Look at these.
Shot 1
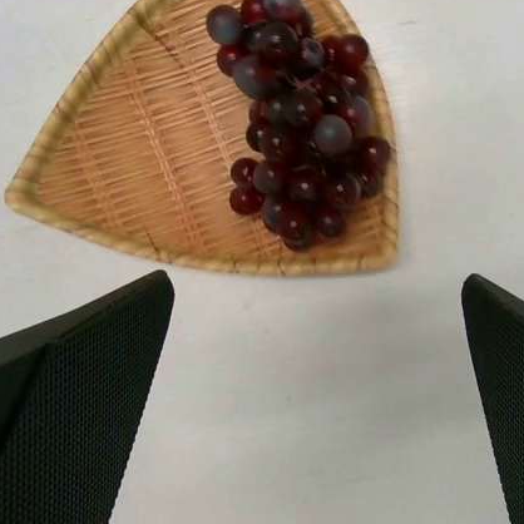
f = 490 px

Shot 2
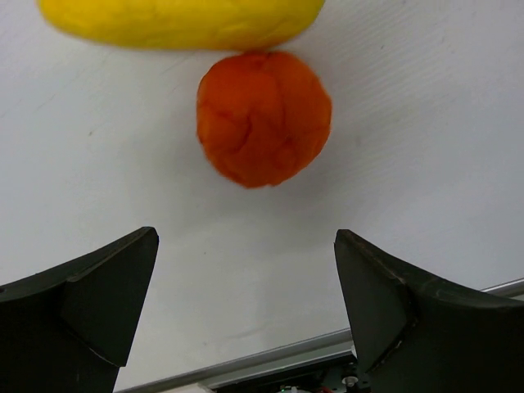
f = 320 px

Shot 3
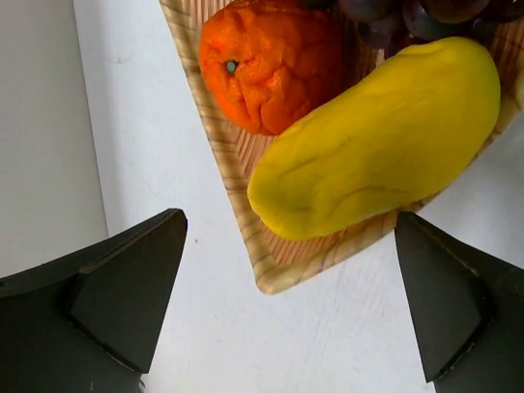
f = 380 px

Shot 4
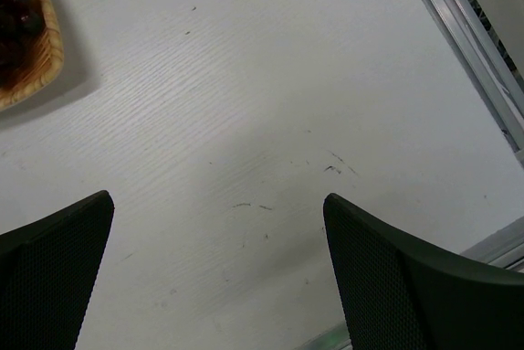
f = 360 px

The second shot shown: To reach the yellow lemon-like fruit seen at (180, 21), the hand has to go left.
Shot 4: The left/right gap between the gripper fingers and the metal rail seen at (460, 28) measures 21 centimetres right.
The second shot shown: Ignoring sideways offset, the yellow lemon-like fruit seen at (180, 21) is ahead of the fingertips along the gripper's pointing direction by 5 centimetres.
